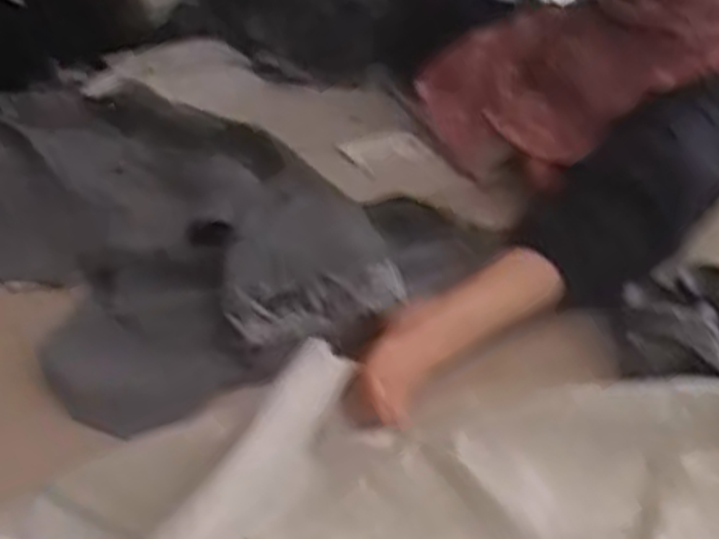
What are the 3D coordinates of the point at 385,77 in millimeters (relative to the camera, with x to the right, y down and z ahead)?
(45, -336, 1905)

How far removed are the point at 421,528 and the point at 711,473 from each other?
0.262m

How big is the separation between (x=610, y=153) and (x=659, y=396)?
0.391 m

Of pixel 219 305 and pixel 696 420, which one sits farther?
pixel 219 305

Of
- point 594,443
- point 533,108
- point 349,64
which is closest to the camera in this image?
point 594,443

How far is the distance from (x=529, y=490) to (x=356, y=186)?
662 millimetres

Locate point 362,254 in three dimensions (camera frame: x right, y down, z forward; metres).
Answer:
(0.004, -0.017, 1.251)

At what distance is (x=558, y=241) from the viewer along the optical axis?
50.54 inches

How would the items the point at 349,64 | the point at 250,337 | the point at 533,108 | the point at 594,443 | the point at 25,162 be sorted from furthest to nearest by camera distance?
the point at 349,64
the point at 533,108
the point at 25,162
the point at 250,337
the point at 594,443

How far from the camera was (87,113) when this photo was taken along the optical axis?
163.6cm

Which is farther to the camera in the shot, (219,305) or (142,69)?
(142,69)

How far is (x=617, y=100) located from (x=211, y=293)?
2.168 ft

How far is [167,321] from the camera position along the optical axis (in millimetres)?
1181

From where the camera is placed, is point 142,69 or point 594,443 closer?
point 594,443

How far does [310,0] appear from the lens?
1.785 metres

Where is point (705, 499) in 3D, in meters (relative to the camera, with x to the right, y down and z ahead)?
(0.300, 0.200, 0.948)

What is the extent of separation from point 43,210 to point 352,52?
2.318 feet

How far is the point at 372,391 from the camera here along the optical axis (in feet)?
3.360

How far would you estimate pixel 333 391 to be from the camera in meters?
1.018

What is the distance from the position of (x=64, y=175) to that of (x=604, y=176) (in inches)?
26.56

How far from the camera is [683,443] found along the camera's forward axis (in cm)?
99.0

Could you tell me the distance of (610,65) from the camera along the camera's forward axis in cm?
155.0

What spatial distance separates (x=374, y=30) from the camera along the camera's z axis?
1.848m
